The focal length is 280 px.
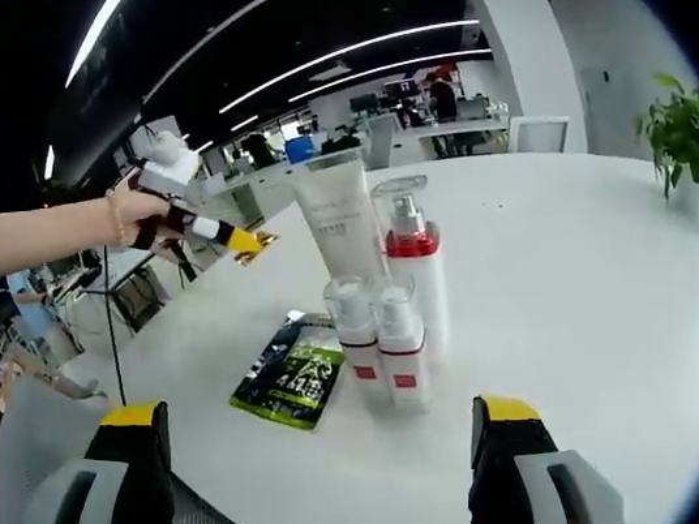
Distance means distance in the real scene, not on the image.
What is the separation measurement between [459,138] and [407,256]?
11.058 feet

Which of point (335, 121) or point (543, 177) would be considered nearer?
point (543, 177)

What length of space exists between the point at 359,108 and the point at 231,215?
3307 millimetres

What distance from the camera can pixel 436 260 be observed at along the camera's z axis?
188mm

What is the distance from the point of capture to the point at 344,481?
161 mm

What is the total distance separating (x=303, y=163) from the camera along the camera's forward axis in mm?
2727

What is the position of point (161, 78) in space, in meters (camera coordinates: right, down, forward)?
(-2.448, -2.616, 2.484)

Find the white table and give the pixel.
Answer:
(584,308)

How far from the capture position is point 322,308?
379mm

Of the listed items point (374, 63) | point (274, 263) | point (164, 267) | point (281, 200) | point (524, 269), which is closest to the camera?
point (524, 269)

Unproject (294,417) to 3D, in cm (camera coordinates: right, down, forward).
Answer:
(-4.9, 14.6, 22.5)

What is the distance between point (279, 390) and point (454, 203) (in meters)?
0.514

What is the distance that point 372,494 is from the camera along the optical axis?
146 millimetres

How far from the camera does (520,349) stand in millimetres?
219

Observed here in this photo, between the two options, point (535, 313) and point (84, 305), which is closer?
point (535, 313)

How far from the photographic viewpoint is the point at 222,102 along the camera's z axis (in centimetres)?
428.8

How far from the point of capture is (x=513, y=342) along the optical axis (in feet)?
0.757

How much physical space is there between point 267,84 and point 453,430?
558.0 centimetres
